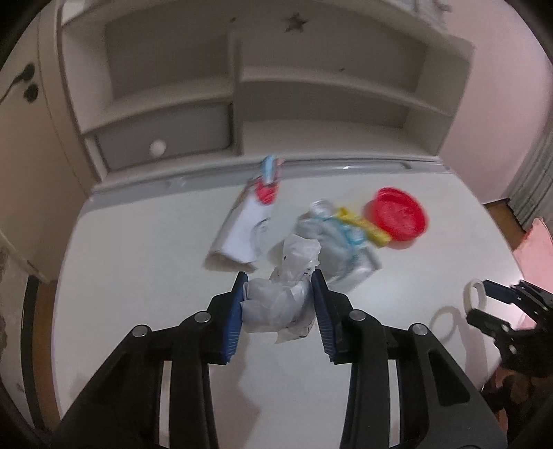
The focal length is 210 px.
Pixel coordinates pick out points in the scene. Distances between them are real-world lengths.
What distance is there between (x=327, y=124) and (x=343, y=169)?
0.556 ft

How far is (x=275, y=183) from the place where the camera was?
9.56 inches

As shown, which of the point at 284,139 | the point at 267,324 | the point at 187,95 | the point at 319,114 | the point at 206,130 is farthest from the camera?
the point at 319,114

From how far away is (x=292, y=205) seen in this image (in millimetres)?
254

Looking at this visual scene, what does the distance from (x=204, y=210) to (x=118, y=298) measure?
14.1 centimetres

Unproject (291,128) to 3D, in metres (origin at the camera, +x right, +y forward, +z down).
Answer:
(0.027, 0.388, -0.190)

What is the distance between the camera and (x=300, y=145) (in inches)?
13.56

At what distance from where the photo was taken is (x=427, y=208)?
278 millimetres

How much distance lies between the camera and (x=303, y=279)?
11.2cm

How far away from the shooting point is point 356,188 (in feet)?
0.942

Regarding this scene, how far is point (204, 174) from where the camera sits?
282 mm

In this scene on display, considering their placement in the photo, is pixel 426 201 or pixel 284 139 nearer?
pixel 426 201

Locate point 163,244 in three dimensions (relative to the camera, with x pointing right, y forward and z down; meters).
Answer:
(-0.123, 0.204, 0.021)

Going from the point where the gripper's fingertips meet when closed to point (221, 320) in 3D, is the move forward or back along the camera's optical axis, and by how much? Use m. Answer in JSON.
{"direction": "back", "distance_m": 0.055}

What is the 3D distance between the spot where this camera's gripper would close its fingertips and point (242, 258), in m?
0.072

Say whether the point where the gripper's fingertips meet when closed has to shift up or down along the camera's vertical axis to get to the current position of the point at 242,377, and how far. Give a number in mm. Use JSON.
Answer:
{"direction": "down", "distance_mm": 86}

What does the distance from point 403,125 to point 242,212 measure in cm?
54.6

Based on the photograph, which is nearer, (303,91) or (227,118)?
(227,118)

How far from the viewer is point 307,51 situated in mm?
303

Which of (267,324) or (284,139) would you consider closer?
(267,324)

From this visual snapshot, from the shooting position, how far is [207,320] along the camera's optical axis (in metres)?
0.073

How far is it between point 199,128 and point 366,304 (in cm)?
30.6

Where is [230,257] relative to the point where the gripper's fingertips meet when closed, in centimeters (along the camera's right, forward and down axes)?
(-4.4, 6.2, -0.5)

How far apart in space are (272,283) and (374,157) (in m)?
0.339

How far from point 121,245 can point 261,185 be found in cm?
17.8

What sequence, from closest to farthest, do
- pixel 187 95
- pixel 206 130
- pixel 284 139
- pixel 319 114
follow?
pixel 187 95
pixel 206 130
pixel 284 139
pixel 319 114

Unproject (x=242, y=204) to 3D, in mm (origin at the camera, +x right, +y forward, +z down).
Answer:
(-37, 221, -21)
